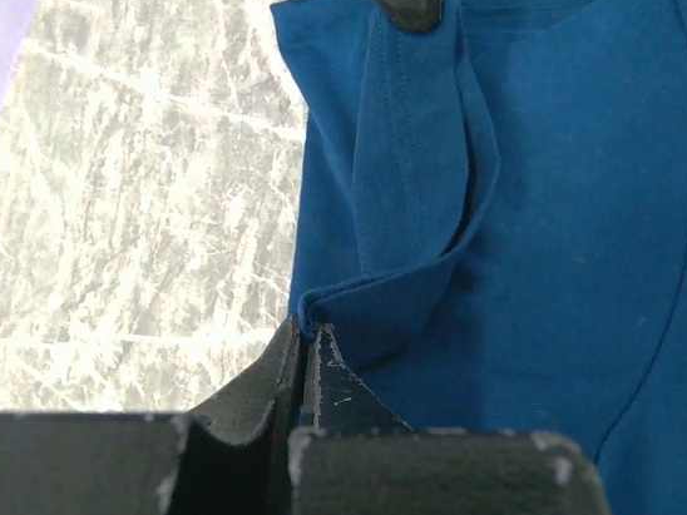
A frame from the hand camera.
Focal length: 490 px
For this image, determine the depth of the point at <188, 85>.
31.2 cm
Need depth of the point at <98, 293> from the camera.
30.1 cm
Is it more than 10 cm from the camera to the point at <168, 203>? (yes/no)
Yes
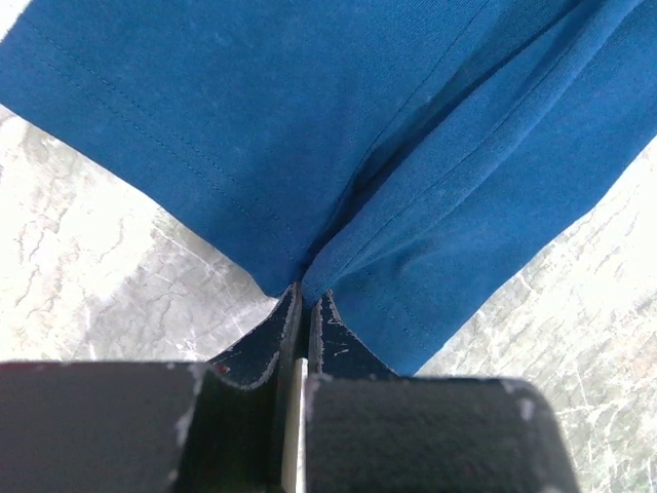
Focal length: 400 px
For this image, determine the depth of the point at <377, 298>.
17.2 cm
Need depth of the point at <376, 214> from the camera.
14.9 cm
Is it more than 10 cm from the camera to the point at <266, 197>? (yes/no)
Yes
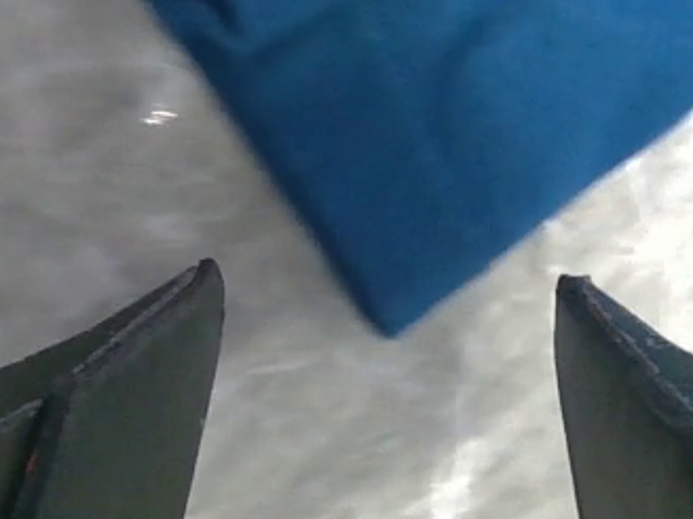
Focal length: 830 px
For this image, determine the depth of the point at <683, 271>.
21.0 cm
Need depth of the point at <328, 93> from the camera.
15.1 cm
Is it more than 5 cm from the camera to the point at <675, 486>? (yes/no)
Yes
